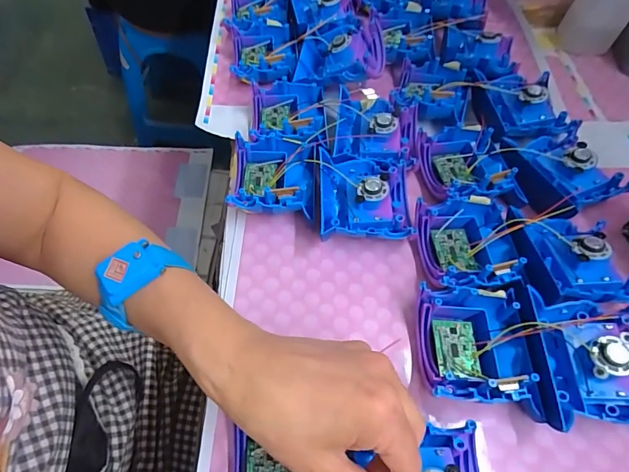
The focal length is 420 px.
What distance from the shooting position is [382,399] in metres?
0.203

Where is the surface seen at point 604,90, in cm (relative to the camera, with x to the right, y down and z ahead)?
(34.1, -17.3, 53.4)

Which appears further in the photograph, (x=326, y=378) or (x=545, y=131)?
(x=545, y=131)

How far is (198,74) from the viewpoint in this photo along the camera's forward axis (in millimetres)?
1316

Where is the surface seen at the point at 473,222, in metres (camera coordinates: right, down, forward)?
(0.136, -0.011, 0.377)

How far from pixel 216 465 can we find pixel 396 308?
0.180 meters

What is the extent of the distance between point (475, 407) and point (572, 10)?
50.9 cm

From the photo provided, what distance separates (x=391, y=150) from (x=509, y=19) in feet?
0.961

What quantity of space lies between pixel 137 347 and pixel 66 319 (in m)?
0.082

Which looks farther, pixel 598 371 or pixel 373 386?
pixel 598 371

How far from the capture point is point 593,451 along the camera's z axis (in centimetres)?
30.4

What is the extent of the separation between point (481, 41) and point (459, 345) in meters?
0.354

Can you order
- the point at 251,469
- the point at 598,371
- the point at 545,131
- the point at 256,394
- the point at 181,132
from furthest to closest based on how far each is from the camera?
the point at 181,132 > the point at 545,131 > the point at 598,371 > the point at 251,469 > the point at 256,394

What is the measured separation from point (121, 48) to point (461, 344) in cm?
111.2

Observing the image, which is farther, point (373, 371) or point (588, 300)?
point (588, 300)

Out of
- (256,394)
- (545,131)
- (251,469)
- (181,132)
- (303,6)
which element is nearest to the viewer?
(256,394)

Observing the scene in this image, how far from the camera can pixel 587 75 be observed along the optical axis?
55.4 centimetres

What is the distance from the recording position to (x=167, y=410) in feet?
1.397

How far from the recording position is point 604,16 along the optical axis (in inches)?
20.94

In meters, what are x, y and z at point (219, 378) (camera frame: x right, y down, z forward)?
(-0.049, 0.073, 0.210)

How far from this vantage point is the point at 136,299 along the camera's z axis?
243 mm

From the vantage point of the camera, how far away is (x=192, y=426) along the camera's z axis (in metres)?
0.434

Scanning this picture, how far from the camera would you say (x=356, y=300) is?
0.352m
